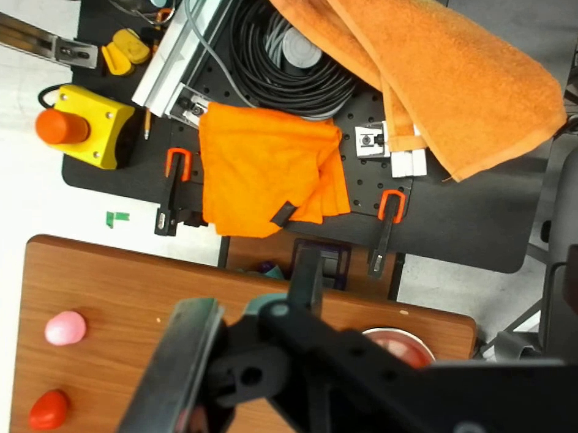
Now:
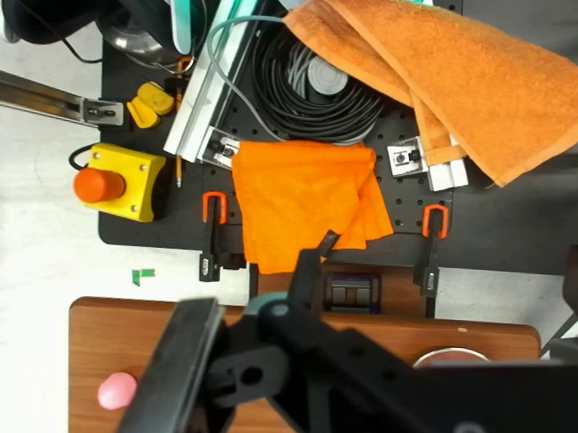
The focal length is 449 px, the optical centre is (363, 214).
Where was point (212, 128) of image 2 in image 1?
[182, 85]
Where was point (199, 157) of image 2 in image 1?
[167, 112]
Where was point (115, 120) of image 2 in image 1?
[88, 62]
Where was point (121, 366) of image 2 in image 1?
[72, 305]
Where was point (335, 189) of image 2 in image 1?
[297, 162]
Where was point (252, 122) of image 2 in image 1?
[225, 84]
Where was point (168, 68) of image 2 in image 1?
[147, 17]
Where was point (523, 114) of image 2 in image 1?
[484, 114]
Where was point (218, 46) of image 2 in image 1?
[197, 3]
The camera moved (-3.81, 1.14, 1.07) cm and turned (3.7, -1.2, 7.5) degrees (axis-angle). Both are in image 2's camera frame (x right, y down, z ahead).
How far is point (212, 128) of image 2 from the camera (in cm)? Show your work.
Same point in image 1: (182, 85)
Lens distortion: small
Corrected for the turn = (182, 85) rotated by (-3.7, 1.2, -7.5) degrees = (182, 140)
Shift in x = 182 - 212 = -30 px
Pixels from centre = 182 - 363 = -181 px
Depth = (focal length × move right - pixels from centre × move ahead) / shift = (449 × (-3.81) - (-181) × 1.07) / (-30) = (-1710.69 - (-193.67)) / (-30) = -1517.02 / (-30) = 50.6 cm
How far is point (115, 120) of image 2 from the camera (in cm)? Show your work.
Same point in image 1: (88, 62)
Lens distortion: small
Corrected for the turn = (88, 62) rotated by (-3.7, 1.2, -7.5) degrees = (90, 130)
Shift in x = 90 - 115 = -25 px
Pixels from centre = 90 - 363 = -273 px
Depth = (focal length × move right - pixels from centre × move ahead) / shift = (449 × (-3.81) - (-273) × 1.07) / (-25) = (-1710.69 - (-292.11)) / (-25) = -1418.58 / (-25) = 56.7 cm
